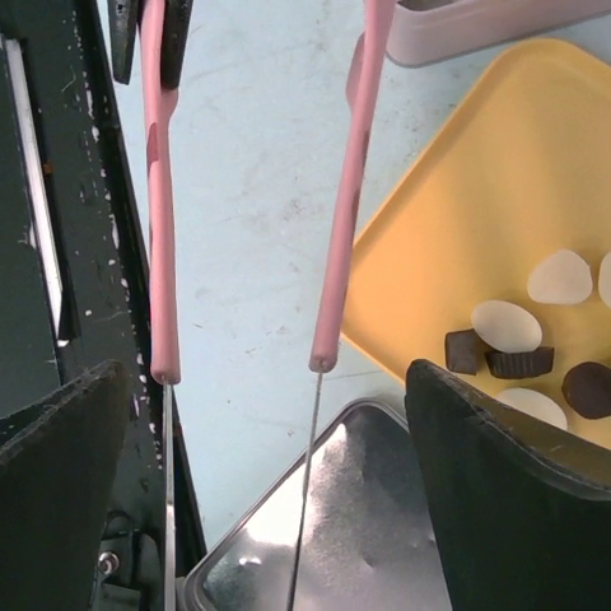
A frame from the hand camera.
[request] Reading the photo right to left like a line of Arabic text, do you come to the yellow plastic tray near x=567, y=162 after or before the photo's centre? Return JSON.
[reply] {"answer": "before"}
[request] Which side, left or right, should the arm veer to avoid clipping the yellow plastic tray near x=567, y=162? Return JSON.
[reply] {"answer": "left"}
